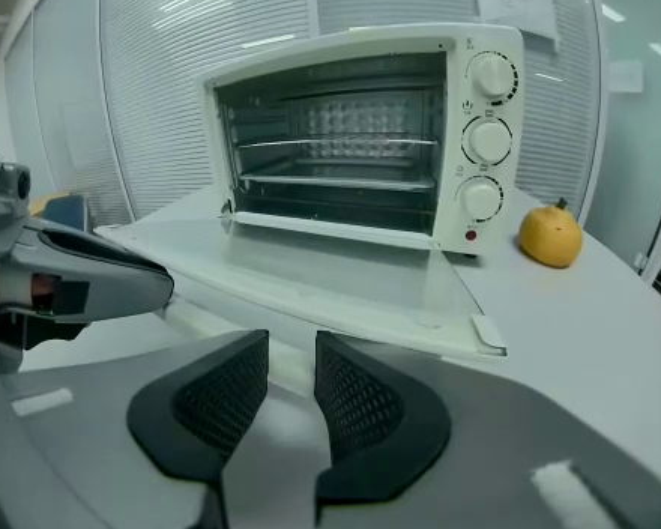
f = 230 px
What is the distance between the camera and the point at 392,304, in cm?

Its depth is about 23.2cm.

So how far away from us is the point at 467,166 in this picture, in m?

Looks like 0.207m.

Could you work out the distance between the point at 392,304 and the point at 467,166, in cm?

Looks like 16.1cm.

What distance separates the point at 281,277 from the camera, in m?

Close to 0.270m.

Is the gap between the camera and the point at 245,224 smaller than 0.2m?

no

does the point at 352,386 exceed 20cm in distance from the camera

no

